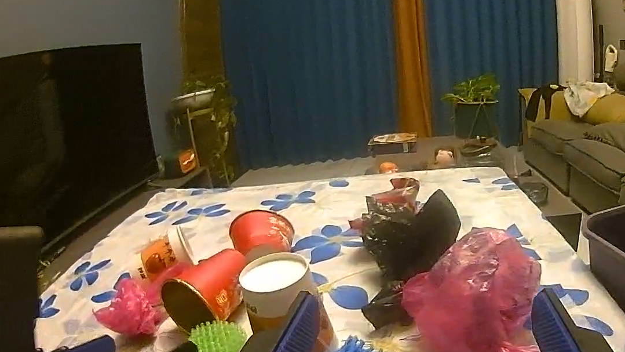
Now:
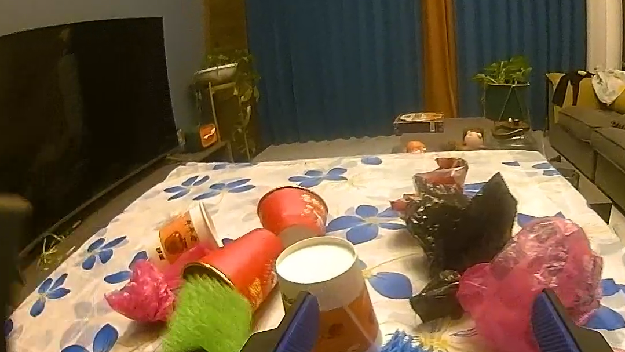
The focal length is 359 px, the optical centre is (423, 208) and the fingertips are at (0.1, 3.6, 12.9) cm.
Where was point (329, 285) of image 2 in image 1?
[279, 295]
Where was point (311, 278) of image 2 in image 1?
[264, 288]
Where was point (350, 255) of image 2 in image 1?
[302, 268]
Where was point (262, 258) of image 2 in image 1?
[230, 274]
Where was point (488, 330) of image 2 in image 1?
[429, 333]
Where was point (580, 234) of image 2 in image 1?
[513, 243]
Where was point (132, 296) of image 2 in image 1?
[117, 311]
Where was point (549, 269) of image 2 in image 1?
[481, 275]
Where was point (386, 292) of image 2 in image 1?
[343, 303]
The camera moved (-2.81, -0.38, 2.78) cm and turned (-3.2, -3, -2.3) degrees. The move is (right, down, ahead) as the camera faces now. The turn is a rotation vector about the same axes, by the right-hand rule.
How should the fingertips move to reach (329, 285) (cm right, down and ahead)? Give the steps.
In image 1: (279, 295)
Lens distortion: too large to triangulate
Depth ≈ 19.5 cm
Right of the camera ≈ -5.3 cm
Down from the camera ≈ 4.4 cm
Offset = (right, down, depth) - fingertips = (-5.3, 4.4, 19.5) - (0.1, 3.6, 12.9) = (-5.4, 0.8, 6.6) cm
Between the fingers? no
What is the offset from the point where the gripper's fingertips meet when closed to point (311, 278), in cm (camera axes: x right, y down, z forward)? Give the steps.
In image 1: (264, 288)
Lens distortion: too large to triangulate
Depth ≈ 19.5 cm
Right of the camera ≈ -6.4 cm
Down from the camera ≈ 4.0 cm
Offset = (right, down, depth) - fingertips = (-6.4, 4.0, 19.5) - (0.1, 3.6, 12.9) = (-6.5, 0.4, 6.6) cm
Between the fingers? no
